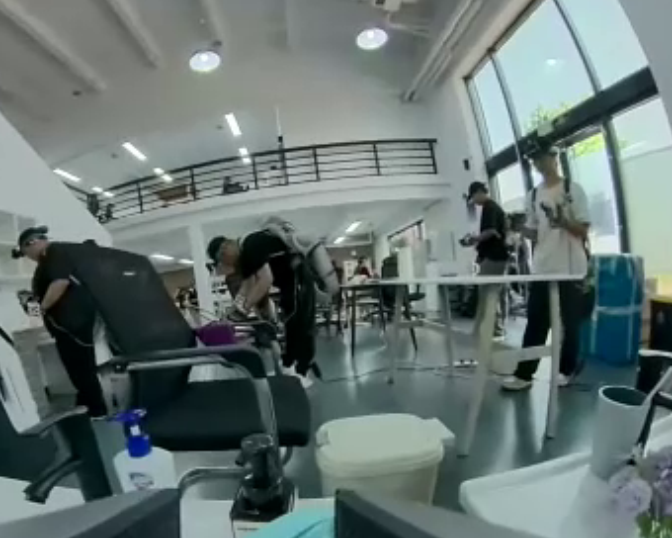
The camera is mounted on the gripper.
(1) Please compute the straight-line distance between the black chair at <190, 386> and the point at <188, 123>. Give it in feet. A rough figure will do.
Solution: 19
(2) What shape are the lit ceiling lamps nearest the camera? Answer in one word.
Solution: Round
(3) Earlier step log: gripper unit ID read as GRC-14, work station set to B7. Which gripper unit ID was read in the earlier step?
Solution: The gripper unit ID was read as GRC-14.
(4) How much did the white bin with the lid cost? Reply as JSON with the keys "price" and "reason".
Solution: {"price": null, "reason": "The photo doesn't show what the bin cost."}
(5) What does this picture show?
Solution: It shows a bright, high-ceilinged room with tall windows and an upper railing, where several people in caps stand or bend over near tables and chairs.
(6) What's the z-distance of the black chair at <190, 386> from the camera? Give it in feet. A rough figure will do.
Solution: 3
